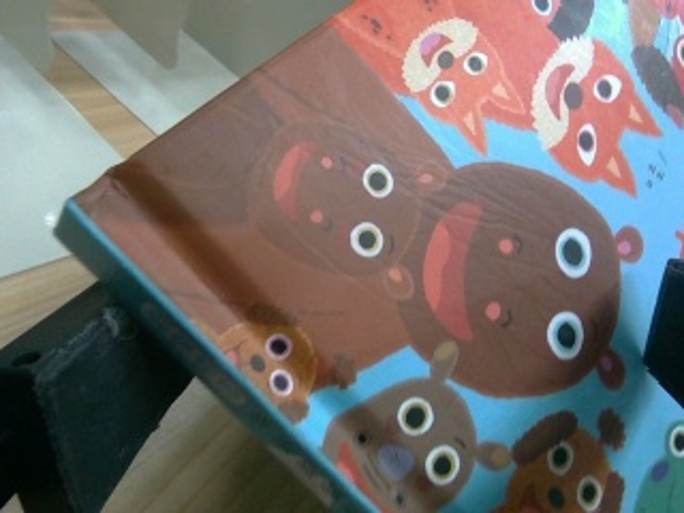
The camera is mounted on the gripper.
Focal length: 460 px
which one closer to camera, the spot at (234, 48) or the spot at (445, 125)?
spot at (445, 125)
Find the distance between the spot at (588, 201) and the camera. [inches] Just the number.
3.1
farther from camera: the spot at (255, 439) than the spot at (467, 289)? Answer yes or no.
Yes.
Tell me the distance between the spot at (467, 289) and the spot at (234, 48). [inches] Just the number.
10.3
Depth of the spot at (381, 144) from the viewer? [inches] Just the number.
2.7
